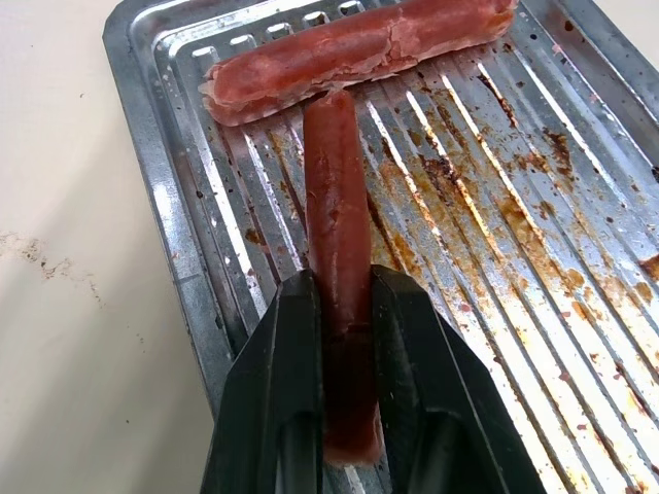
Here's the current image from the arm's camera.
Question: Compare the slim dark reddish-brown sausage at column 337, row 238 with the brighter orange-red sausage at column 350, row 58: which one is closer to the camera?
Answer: the slim dark reddish-brown sausage

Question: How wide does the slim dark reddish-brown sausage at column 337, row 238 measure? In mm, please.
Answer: approx. 13 millimeters

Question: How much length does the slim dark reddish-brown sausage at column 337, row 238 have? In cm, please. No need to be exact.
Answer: approx. 10 centimeters

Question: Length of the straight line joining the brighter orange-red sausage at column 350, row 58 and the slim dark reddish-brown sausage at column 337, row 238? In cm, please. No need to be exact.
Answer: approx. 6 centimeters

